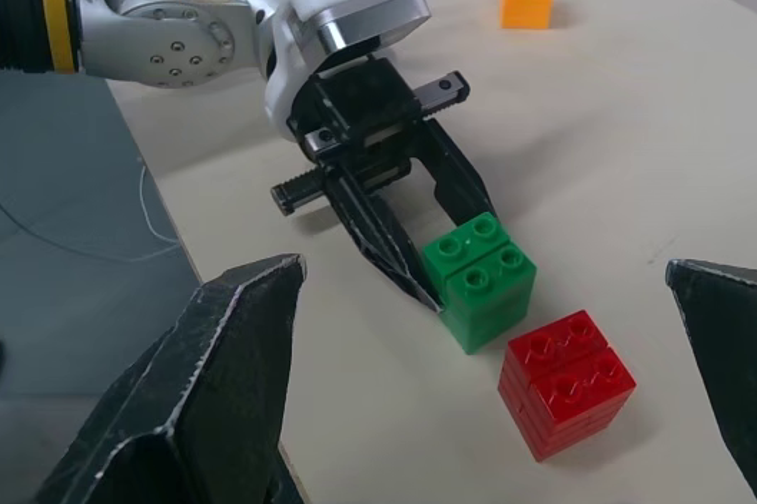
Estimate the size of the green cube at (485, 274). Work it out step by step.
True size ≈ 3.5 cm
Edge pixels: (444, 302), (522, 251)
Size in pixels = √((522 - 444)² + (302 - 251)²) = 93 px
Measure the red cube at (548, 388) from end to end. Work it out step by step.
True size ≈ 4.3 cm
Edge pixels: (510, 409), (615, 353)
Size in pixels = √((615 - 510)² + (409 - 353)²) = 119 px
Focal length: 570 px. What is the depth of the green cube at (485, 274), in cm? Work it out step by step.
Depth = focal length · true size / size in pixels = 570 · 3.5 / 93 = 21.5 cm
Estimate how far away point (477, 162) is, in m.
0.286
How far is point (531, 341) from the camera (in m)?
0.188
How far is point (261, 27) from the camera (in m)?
0.256
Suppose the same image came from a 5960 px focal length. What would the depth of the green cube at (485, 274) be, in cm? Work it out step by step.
Depth = focal length · true size / size in pixels = 5960 · 3.5 / 93 = 224.3 cm
